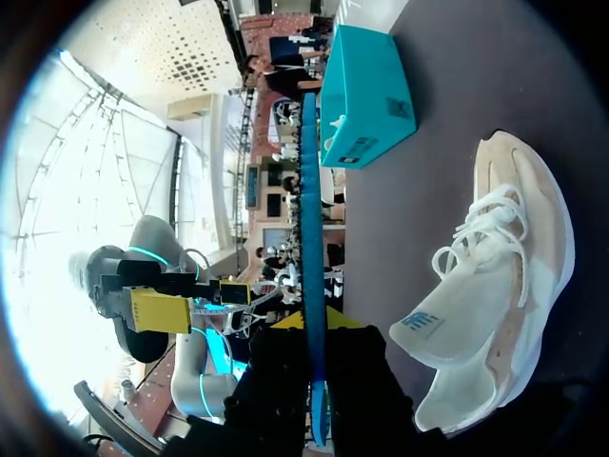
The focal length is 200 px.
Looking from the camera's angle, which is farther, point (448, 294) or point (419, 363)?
point (419, 363)

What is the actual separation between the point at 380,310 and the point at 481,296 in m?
0.468

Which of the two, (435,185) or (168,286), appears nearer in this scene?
(168,286)

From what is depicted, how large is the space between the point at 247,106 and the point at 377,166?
7.700 m

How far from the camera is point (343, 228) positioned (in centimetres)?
257.5

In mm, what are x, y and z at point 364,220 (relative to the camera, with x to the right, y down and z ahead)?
(152, -45, 645)

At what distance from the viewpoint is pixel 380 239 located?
1.720 feet

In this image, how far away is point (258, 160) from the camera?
22.576ft

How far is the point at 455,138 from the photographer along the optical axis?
21.6 cm

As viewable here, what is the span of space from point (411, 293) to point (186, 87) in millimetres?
8764

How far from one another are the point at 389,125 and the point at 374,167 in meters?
0.230

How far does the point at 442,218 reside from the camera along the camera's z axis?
26.8 centimetres

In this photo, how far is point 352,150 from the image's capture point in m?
0.471

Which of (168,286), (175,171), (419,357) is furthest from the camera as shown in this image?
(175,171)

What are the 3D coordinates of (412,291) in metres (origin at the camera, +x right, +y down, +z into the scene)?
(0.186, 0.114, 0.354)

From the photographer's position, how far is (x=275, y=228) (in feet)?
23.387

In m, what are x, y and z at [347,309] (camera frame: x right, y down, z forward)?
(0.132, 0.342, 0.852)

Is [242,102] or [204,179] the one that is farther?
[204,179]

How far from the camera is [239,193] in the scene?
7319 mm

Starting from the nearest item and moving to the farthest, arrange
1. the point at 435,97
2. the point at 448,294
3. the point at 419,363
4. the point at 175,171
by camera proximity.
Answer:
the point at 448,294 < the point at 435,97 < the point at 419,363 < the point at 175,171

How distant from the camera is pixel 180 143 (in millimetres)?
6327

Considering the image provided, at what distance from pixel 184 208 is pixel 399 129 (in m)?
8.850

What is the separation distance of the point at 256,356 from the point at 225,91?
26.914 feet
